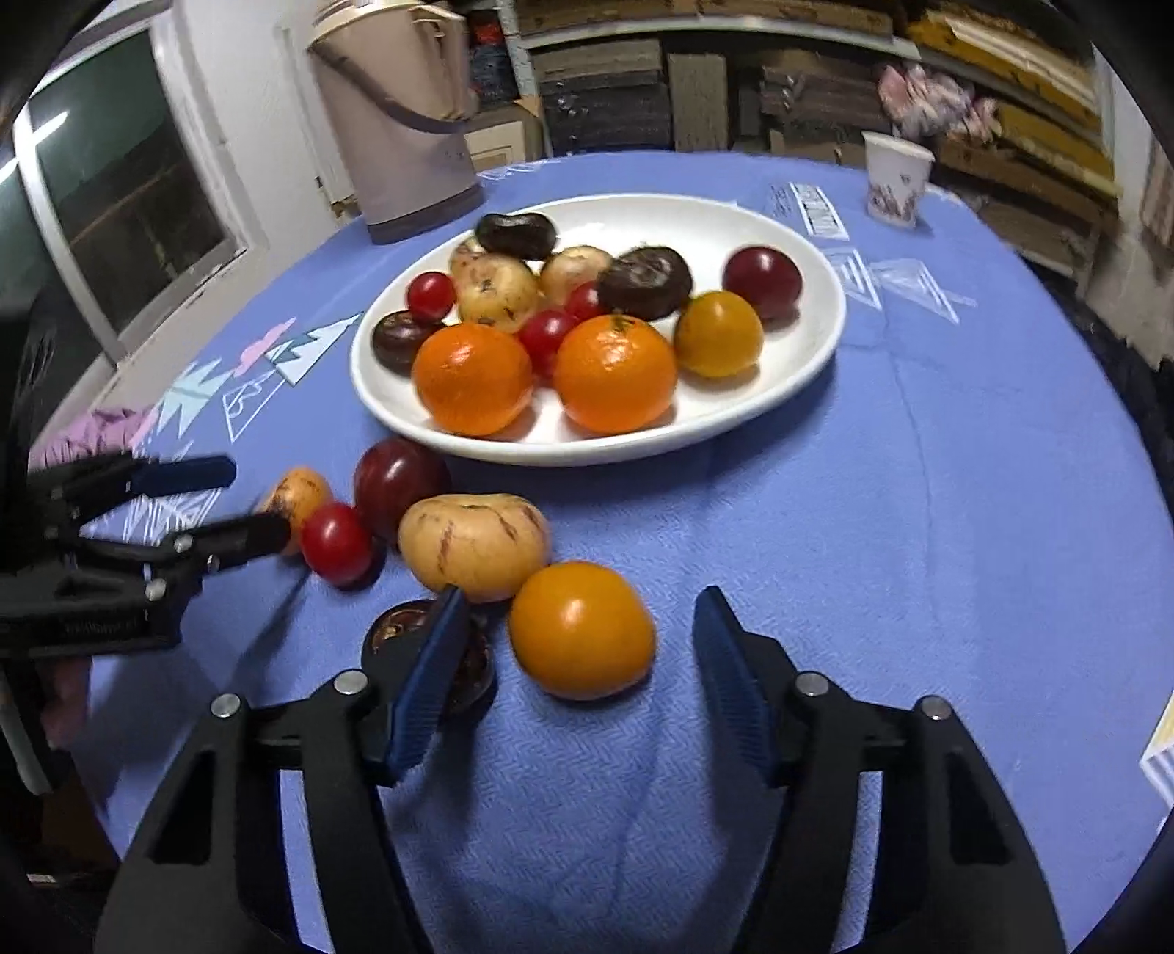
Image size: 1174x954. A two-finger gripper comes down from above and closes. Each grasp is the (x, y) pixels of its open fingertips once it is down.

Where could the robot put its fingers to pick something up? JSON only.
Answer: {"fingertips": [[497, 692], [675, 597]]}

